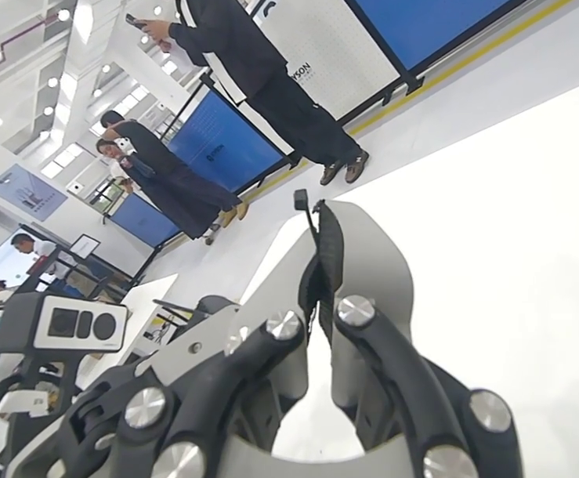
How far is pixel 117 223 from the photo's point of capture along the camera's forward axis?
4.713 m

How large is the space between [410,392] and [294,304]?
1.43 inches

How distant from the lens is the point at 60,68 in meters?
5.207

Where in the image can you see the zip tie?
[299, 199]

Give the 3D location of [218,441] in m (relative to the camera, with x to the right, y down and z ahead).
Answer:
(-0.012, 0.038, 0.067)

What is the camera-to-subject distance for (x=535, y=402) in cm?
20.5

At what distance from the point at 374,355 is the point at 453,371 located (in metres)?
0.227

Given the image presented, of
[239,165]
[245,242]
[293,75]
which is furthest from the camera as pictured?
[239,165]

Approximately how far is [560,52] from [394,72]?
1.100m

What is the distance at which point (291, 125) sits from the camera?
203.4 cm

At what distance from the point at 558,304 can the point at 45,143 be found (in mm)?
6689

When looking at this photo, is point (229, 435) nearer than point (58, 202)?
Yes

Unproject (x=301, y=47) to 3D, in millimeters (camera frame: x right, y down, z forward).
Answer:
(125, -1356, 2480)

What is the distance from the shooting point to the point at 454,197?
383 mm

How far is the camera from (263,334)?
83mm

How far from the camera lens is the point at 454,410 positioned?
7.0 centimetres

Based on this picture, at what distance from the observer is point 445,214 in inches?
14.88

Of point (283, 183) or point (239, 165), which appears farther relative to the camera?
point (239, 165)
